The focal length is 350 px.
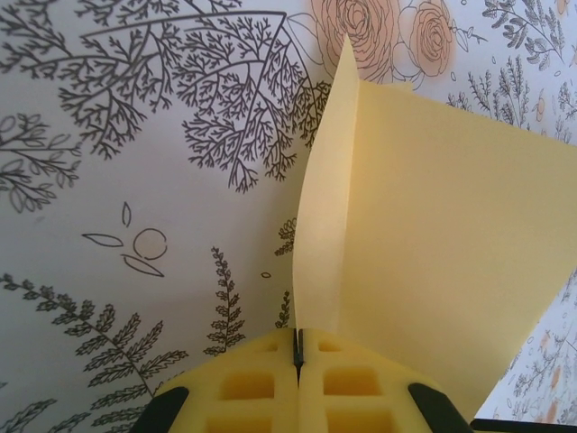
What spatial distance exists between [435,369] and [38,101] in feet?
0.39

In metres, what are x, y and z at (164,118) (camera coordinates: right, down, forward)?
(-0.028, -0.022, 0.077)

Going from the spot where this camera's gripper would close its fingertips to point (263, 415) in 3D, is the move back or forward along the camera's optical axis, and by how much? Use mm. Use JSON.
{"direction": "back", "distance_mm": 38}

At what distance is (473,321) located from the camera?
0.324ft

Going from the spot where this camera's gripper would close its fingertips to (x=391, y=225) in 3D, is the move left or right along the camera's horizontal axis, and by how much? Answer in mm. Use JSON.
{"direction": "right", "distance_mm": 28}

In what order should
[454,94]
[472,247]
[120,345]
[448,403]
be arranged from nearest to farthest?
[448,403] < [120,345] < [472,247] < [454,94]

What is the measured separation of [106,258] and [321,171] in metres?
0.06

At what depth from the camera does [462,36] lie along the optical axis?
145 millimetres

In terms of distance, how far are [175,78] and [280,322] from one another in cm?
7.2

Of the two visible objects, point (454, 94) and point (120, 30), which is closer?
point (120, 30)

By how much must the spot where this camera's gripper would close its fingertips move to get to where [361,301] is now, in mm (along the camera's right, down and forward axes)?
(20, -8, 18)

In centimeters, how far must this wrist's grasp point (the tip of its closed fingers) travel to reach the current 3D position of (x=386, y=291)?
3.3

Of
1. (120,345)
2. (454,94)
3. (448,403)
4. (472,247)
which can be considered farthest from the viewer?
(454,94)

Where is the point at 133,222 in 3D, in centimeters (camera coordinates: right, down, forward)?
(-3.4, 0.1, 7.6)

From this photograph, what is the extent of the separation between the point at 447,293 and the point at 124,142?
9.3 cm

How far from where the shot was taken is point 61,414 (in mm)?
72

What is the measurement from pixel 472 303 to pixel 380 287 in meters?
0.03

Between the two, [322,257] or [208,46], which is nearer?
[208,46]

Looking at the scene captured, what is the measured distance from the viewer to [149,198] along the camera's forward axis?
0.254 feet

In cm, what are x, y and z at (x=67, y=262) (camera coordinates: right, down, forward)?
(-4.5, 0.9, 6.9)

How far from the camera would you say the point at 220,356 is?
74 mm

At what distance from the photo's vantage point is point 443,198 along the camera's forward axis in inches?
3.94

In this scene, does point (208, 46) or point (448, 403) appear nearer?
point (448, 403)

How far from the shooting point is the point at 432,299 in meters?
0.10

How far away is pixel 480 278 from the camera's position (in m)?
0.10

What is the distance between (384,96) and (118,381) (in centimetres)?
10.3

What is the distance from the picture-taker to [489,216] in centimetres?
9.6
